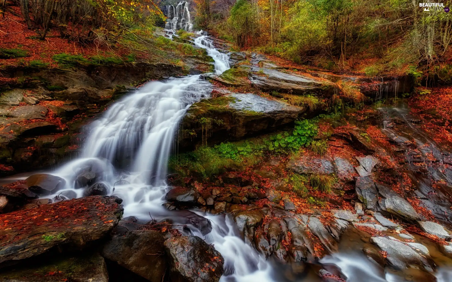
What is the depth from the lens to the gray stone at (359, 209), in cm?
504.7
